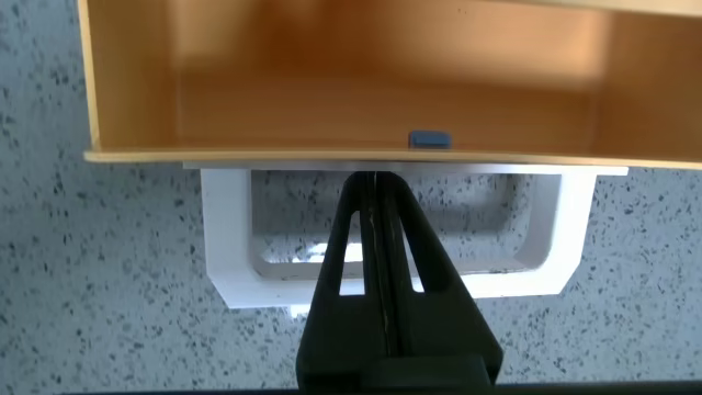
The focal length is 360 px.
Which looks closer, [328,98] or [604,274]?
[328,98]

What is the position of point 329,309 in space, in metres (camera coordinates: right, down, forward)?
(-0.003, 0.025, 0.078)

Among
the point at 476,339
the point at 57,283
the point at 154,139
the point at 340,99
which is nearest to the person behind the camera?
the point at 476,339

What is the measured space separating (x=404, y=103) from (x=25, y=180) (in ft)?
0.516

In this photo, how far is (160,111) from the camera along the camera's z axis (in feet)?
0.385

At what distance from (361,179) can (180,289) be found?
10.6 centimetres

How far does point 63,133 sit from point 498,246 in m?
0.206

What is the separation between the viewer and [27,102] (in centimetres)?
13.9

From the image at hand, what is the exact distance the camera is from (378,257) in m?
0.089

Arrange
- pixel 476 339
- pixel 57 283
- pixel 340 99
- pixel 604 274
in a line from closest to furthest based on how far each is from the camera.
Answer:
1. pixel 476 339
2. pixel 340 99
3. pixel 57 283
4. pixel 604 274

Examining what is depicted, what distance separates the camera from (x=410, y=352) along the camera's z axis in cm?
6.7

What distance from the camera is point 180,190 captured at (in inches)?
6.09

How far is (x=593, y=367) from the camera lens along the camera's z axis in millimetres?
211

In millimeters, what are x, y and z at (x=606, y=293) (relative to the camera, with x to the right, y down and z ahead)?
(150, 56, 201)

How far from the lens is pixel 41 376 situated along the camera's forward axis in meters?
0.162

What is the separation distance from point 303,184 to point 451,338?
0.347 ft

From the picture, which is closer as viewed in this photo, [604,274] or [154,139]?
[154,139]

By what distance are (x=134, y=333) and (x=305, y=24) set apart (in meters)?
0.156

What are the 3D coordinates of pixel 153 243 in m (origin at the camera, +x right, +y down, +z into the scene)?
(-0.085, 0.021, 0.157)

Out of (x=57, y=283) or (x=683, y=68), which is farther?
(x=57, y=283)

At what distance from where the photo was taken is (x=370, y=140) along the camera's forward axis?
0.134m

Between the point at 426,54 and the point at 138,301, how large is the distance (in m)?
0.164

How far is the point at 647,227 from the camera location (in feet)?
0.644
